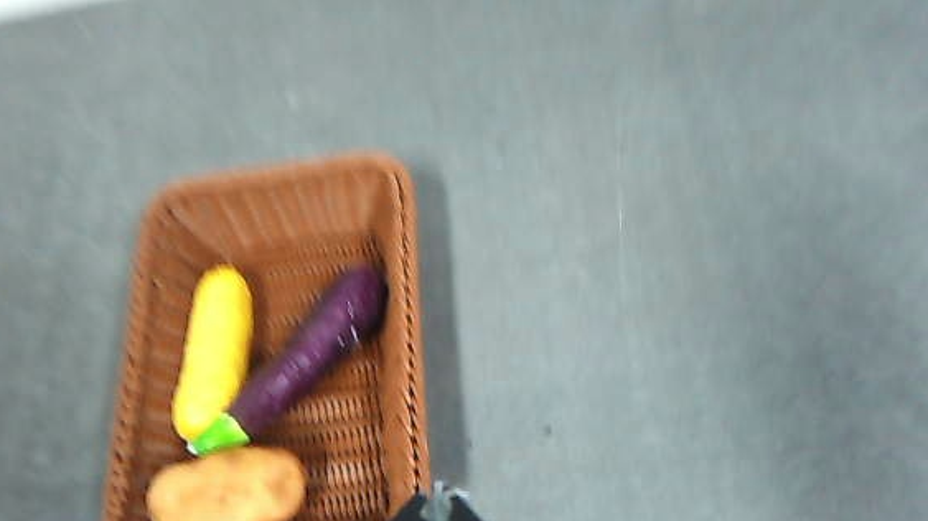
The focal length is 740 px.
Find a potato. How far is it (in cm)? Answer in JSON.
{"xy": [216, 500], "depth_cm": 42.4}
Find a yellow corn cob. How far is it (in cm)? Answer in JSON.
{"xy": [220, 333], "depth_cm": 49.1}
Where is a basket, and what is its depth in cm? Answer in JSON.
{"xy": [292, 226], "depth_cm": 55.4}
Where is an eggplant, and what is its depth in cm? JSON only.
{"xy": [348, 314], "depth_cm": 48.6}
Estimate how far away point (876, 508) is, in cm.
45.0
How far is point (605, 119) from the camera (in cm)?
58.9
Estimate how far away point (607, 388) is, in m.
0.500
